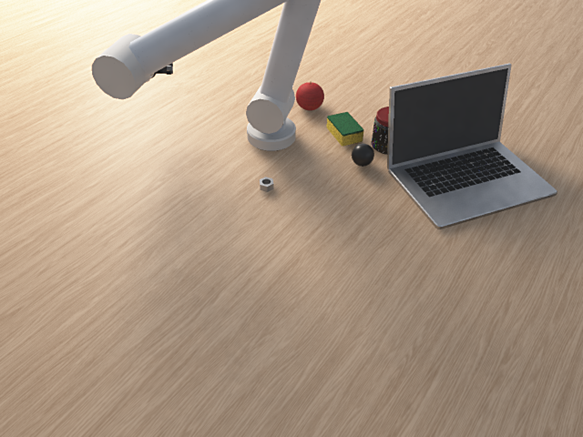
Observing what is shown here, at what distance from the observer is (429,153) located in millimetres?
1324

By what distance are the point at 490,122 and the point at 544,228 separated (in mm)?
327

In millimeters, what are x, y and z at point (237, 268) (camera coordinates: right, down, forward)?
(-110, 101, 1075)

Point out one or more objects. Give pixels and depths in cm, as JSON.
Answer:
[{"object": "laptop", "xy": [457, 147], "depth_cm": 135.0}, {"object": "sponge", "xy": [344, 128], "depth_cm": 138.1}]

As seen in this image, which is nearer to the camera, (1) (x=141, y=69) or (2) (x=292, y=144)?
(1) (x=141, y=69)

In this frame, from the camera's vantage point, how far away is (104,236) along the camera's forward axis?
1.136 meters

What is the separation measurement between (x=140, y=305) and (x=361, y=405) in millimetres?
446

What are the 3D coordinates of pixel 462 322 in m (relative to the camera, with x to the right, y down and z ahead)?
(0.317, 0.194, 0.983)

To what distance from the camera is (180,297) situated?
3.342 feet

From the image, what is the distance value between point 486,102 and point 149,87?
962mm

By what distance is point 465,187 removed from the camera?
125.2 cm

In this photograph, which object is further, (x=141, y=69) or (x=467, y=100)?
(x=467, y=100)

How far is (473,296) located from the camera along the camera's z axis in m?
1.029

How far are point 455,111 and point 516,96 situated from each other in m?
0.411

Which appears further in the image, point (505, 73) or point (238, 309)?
point (505, 73)

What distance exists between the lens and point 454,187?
1.253 meters

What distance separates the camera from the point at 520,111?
1.525 meters

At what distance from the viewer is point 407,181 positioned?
4.152 ft
